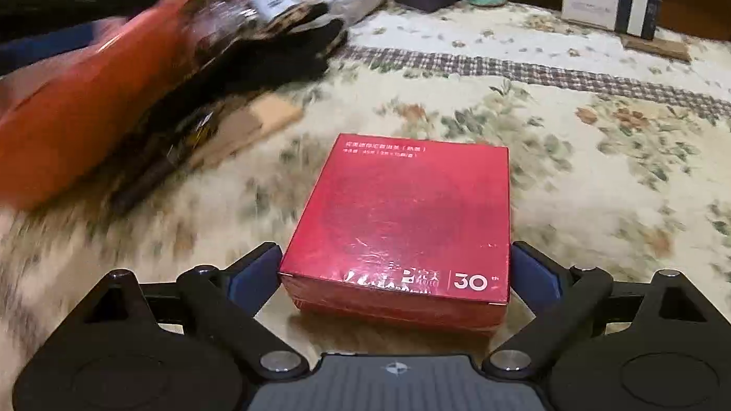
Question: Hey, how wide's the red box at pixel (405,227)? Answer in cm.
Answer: 7.2 cm.

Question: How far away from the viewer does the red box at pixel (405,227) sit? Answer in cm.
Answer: 12.9 cm.

